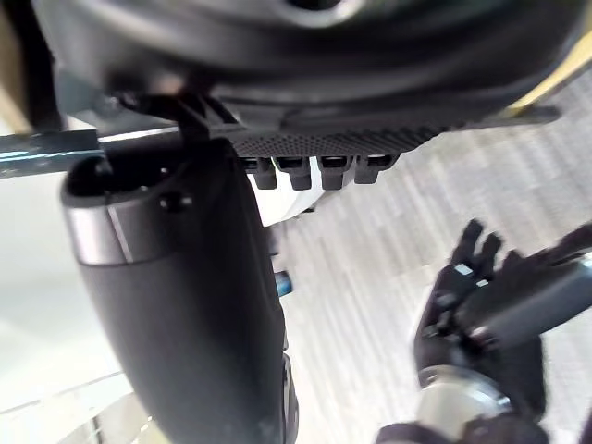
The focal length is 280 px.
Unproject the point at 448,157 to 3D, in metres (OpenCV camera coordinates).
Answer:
(0.396, -0.186, 0.751)

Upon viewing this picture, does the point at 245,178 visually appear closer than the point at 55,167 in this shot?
Yes

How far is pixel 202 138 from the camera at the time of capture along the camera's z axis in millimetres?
57

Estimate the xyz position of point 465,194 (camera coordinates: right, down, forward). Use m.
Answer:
(0.431, -0.083, 0.729)

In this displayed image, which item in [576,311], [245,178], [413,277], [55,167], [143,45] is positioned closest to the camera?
[143,45]

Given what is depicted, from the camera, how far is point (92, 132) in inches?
7.36

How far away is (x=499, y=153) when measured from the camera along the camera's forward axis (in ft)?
2.113

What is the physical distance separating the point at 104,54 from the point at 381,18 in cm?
4.2

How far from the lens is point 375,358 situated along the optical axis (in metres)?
1.250

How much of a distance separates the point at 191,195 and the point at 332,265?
4.553 ft

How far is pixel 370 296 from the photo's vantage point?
1183mm

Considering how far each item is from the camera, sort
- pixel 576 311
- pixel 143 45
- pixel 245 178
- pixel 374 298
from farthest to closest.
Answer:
pixel 374 298 > pixel 576 311 > pixel 245 178 > pixel 143 45

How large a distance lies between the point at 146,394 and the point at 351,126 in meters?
0.076

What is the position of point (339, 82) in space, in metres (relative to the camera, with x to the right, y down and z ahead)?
(0.007, -0.025, 0.049)

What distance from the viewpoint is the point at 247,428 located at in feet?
0.227

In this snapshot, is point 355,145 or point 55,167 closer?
point 355,145

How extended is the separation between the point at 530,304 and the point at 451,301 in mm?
40

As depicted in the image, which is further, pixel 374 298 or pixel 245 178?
pixel 374 298

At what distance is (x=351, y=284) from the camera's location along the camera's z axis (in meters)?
1.295

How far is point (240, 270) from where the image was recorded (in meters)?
0.061

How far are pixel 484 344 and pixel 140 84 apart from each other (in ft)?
0.633

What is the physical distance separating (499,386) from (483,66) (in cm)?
16.6

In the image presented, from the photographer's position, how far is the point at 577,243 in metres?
0.134
